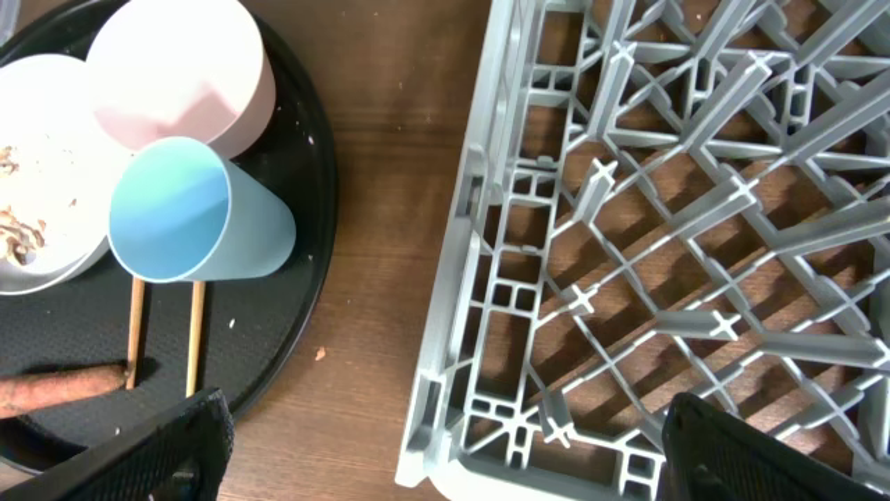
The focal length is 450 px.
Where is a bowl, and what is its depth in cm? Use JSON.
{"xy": [177, 61], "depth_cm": 32.7}
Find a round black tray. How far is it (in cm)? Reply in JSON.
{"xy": [63, 324], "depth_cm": 33.4}
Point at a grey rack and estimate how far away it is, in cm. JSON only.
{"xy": [755, 84], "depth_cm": 18.5}
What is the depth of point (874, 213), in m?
0.17
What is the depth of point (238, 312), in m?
0.31
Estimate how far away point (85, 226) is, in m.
0.34
